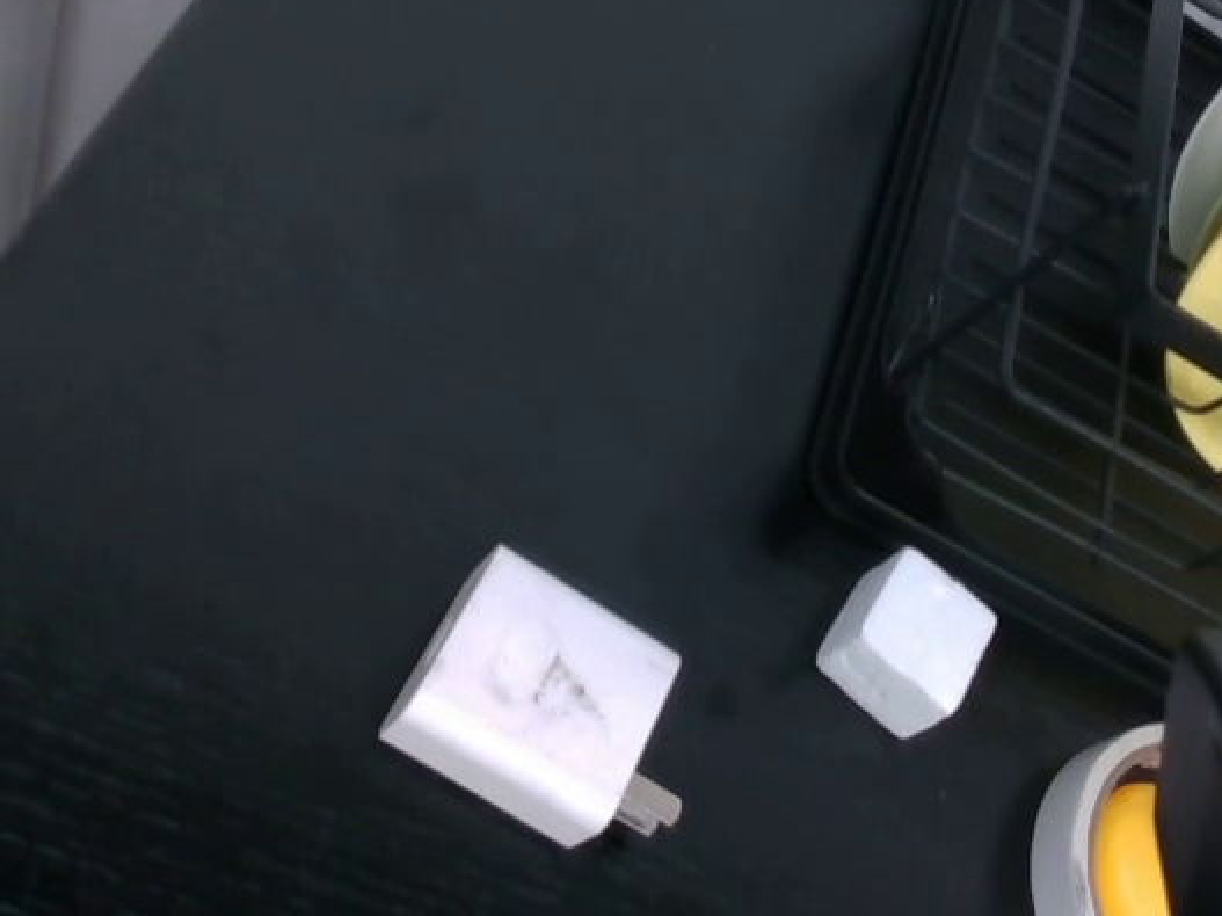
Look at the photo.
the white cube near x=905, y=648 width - 4.1 centimetres.
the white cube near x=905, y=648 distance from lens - 38.0 centimetres.
